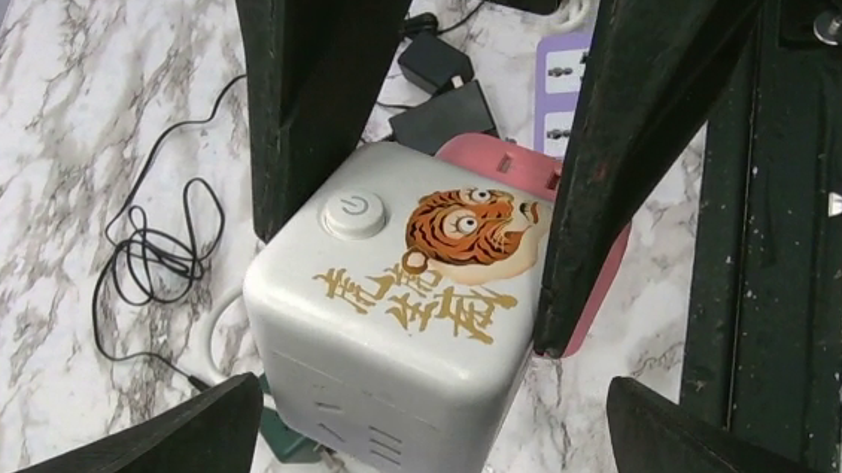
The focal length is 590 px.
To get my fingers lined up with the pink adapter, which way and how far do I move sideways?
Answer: right 0.020 metres
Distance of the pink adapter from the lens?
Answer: around 0.145 metres
